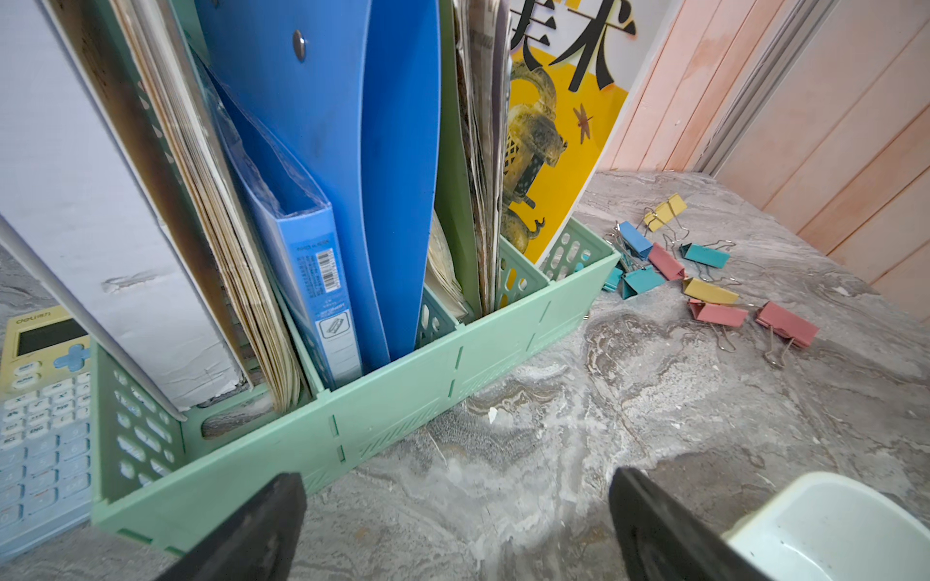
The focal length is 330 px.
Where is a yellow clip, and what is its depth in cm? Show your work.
Position in the image: (699, 289)
Opposite edges: (683, 284), (735, 302)
Apparent span = √((735 − 683)² + (302 − 284)²) = 55 px
Actual span ≈ 6.2 cm
Depth = focal length × actual span ÷ apparent span = 330 × 6.2 ÷ 55 = 37.2 cm
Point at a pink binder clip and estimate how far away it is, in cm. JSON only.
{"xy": [663, 261], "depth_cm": 40.7}
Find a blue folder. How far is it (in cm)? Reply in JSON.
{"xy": [392, 136], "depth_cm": 12.8}
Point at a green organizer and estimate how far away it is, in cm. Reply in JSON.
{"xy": [172, 481], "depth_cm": 12.1}
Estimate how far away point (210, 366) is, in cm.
20.0
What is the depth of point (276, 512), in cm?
8.0
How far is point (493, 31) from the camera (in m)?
0.128
